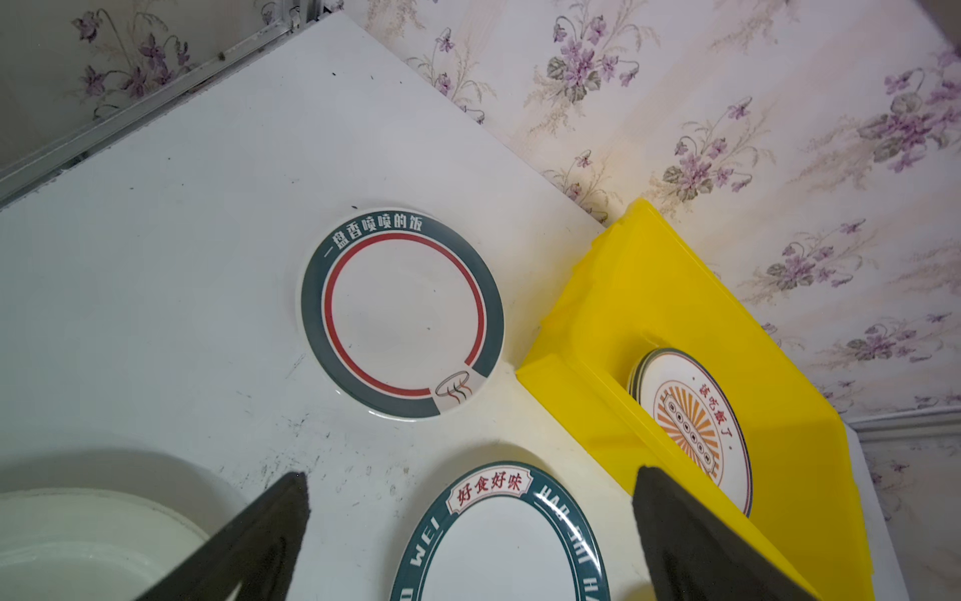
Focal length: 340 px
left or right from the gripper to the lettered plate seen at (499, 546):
Right.
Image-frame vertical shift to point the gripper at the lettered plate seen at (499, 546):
Down.
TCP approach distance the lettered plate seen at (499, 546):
8.8 centimetres.
